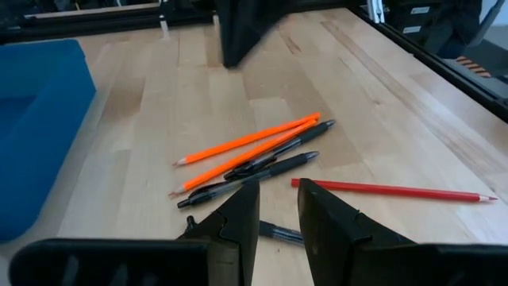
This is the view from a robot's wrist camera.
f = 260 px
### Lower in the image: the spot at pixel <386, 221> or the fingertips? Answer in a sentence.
The spot at pixel <386, 221> is lower in the image.

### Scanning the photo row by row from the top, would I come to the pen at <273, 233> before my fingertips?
No.

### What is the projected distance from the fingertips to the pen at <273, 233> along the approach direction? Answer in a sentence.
In the pointing direction, the distance still to close between the jaws and the pen at <273, 233> is 7 centimetres.

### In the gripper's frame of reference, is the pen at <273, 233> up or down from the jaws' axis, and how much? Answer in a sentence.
The up/down move of the end effector in its own frame that lines it up with the pen at <273, 233> is 8 centimetres down.

